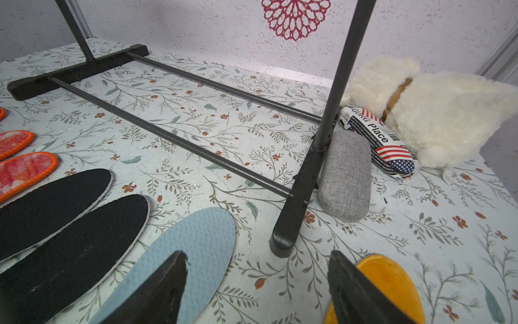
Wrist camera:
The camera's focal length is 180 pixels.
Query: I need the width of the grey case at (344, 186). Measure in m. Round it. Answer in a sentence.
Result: The real-world width of the grey case at (344, 186) is close to 0.06 metres.
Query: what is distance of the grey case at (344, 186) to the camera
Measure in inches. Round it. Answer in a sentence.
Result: The z-distance from the camera to the grey case at (344, 186) is 9 inches.
